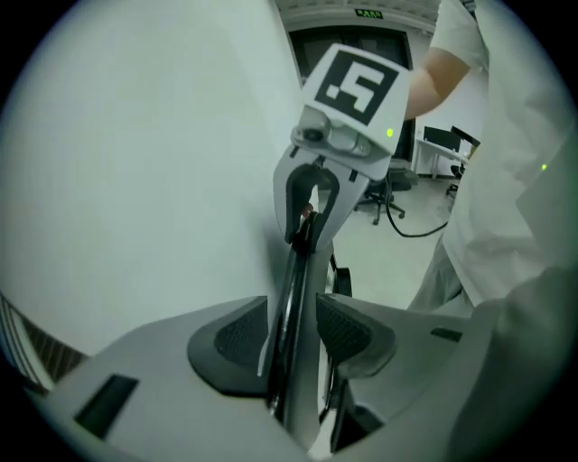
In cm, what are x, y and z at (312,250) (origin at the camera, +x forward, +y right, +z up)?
(15.0, 2.3, -2.4)

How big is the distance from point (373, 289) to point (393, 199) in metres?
1.290

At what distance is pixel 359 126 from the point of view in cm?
8.8

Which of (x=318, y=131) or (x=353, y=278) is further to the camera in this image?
(x=353, y=278)

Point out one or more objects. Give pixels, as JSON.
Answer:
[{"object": "black flat-framed folding chair", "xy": [301, 270]}]

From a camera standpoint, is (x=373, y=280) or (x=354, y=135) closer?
(x=354, y=135)

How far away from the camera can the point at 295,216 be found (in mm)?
158

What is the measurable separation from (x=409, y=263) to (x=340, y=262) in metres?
0.653

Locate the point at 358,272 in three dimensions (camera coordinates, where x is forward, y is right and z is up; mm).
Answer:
(1089, 577, -374)

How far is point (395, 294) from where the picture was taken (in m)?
0.857

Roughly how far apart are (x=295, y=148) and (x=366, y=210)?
172.9 centimetres

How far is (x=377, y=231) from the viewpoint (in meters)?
1.327

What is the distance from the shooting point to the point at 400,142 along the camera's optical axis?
1.762 m

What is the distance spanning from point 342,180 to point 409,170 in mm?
2805

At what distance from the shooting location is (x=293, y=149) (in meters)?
0.135

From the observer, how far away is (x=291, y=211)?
15.0 centimetres

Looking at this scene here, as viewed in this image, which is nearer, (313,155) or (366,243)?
(313,155)

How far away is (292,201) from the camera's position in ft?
0.488
